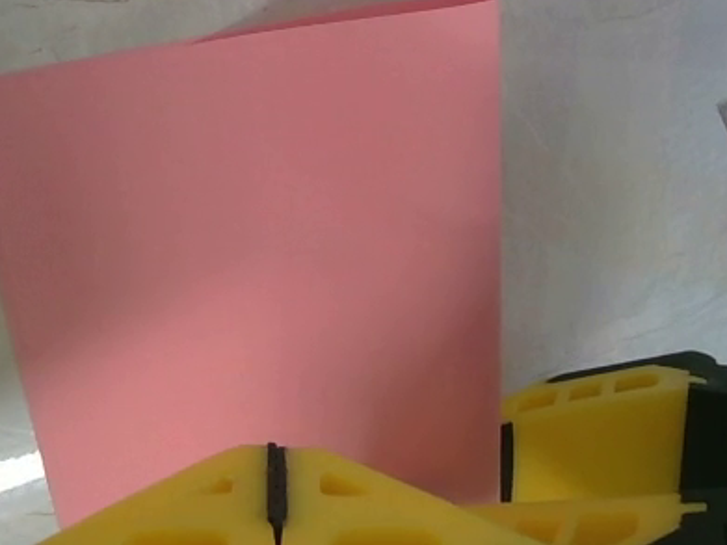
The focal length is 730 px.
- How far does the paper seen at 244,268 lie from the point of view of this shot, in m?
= 0.118
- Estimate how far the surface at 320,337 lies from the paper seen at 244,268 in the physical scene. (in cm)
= 2.0
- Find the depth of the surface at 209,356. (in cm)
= 11.9
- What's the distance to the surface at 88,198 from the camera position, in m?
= 0.098
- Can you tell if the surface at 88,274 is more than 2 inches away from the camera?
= yes
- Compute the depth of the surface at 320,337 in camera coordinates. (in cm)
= 13.0
